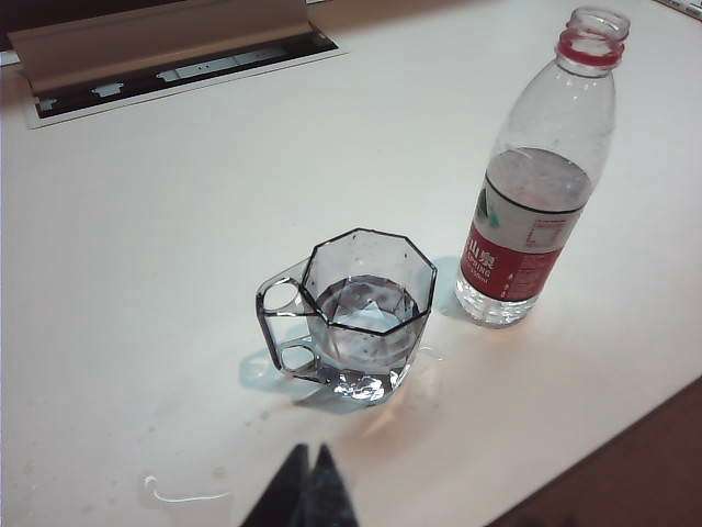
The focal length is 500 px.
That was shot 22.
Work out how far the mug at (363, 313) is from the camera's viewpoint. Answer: 364 millimetres
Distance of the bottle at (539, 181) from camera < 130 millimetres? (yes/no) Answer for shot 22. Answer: no
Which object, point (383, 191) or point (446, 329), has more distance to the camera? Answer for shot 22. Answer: point (383, 191)
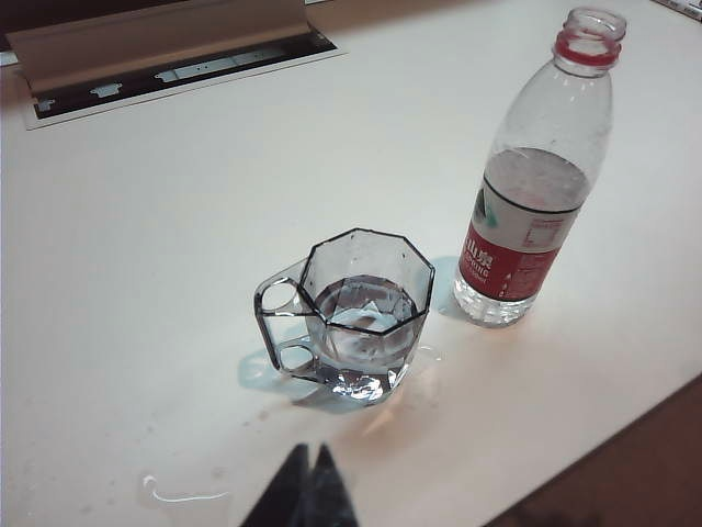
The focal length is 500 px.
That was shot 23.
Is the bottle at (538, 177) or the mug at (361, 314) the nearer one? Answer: the bottle
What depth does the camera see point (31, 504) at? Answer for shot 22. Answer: 300 millimetres
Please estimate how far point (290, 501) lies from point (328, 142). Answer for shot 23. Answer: 498 millimetres
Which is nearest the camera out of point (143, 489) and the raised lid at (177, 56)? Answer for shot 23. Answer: point (143, 489)
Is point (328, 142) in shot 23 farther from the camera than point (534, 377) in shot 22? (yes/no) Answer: yes
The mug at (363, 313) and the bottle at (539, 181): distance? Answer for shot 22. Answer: 150 millimetres
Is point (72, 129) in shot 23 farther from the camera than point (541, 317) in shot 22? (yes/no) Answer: yes
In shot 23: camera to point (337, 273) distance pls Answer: 330 millimetres
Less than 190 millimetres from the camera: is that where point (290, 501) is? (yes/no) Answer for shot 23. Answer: yes
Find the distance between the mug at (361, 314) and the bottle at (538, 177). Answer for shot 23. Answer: 153 millimetres
